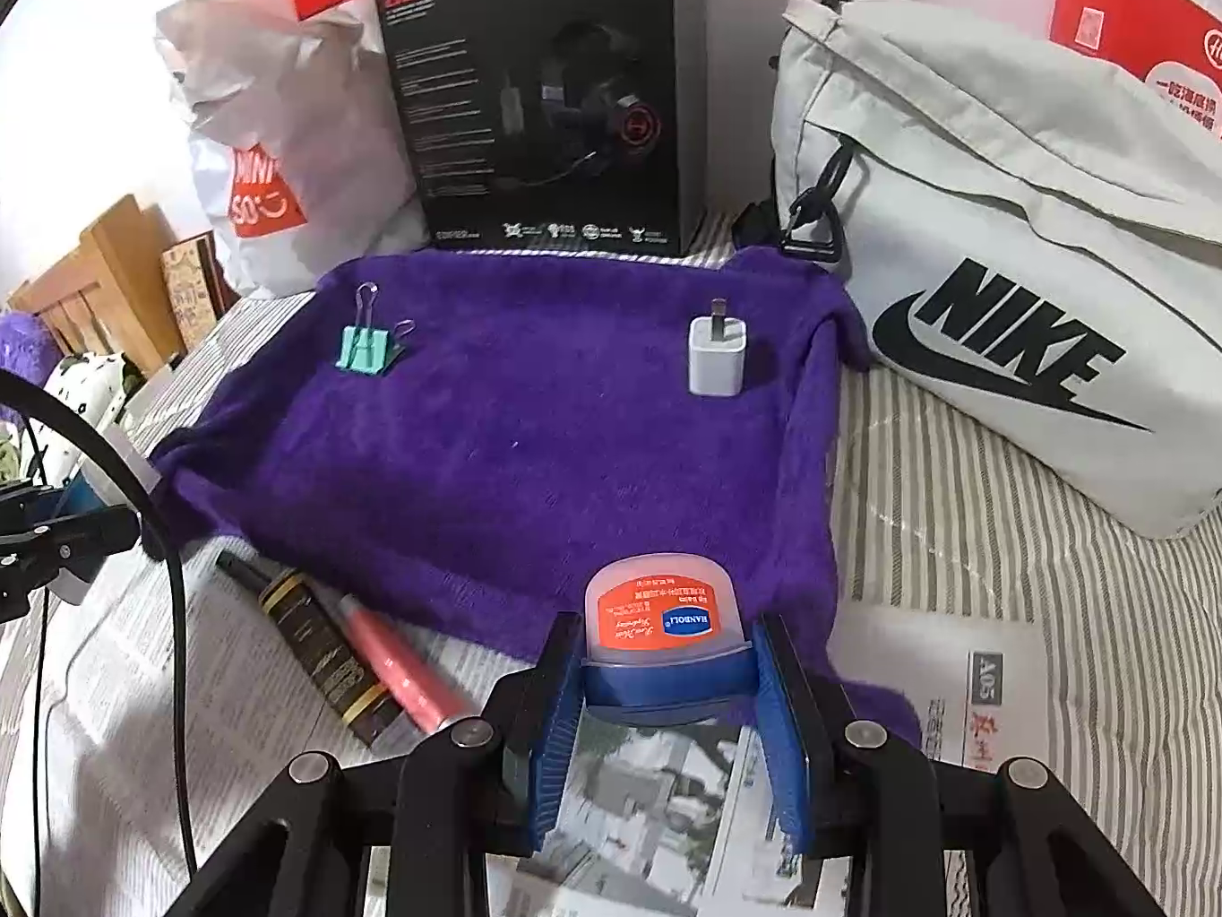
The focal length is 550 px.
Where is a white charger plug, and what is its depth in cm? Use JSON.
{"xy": [718, 353], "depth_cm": 24.8}
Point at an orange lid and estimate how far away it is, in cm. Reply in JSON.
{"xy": [663, 609], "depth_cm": 11.0}
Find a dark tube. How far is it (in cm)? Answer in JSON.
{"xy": [318, 632], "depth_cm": 17.1}
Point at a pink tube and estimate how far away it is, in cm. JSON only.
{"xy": [398, 668], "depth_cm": 17.5}
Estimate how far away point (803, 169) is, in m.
0.232
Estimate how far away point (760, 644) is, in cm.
10.6
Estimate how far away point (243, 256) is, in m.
0.331
